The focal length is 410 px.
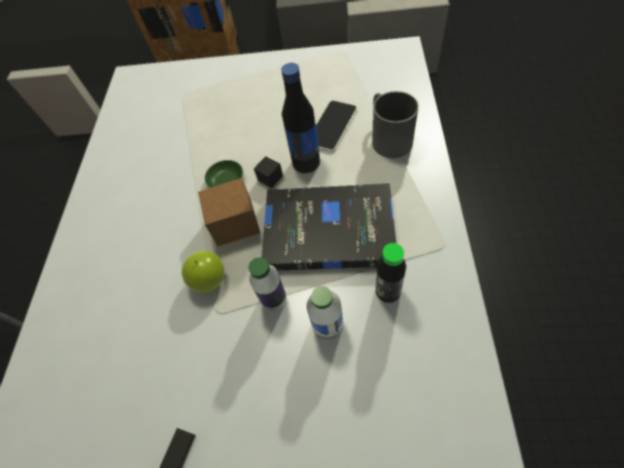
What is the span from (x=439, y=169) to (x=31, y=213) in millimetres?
1969

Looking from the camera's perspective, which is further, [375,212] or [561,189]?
[561,189]

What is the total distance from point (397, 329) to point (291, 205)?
0.296 meters

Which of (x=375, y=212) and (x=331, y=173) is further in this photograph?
(x=331, y=173)

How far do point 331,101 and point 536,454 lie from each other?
1215 millimetres

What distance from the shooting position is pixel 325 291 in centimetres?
58.1

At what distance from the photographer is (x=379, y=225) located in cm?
73.4

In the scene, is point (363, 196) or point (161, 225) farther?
point (161, 225)

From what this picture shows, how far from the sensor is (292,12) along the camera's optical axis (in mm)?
2222

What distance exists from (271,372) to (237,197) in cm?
30.7

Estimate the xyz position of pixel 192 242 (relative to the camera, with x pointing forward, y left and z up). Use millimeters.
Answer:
(794, 231, -16)

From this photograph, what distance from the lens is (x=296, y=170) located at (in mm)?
851

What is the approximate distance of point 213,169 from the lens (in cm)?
86.4

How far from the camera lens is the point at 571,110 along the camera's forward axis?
195.3 cm

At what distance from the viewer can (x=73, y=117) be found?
211.8 centimetres

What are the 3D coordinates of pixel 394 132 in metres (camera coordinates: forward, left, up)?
(0.784, -0.157, 0.195)

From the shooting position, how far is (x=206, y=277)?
68.4 cm
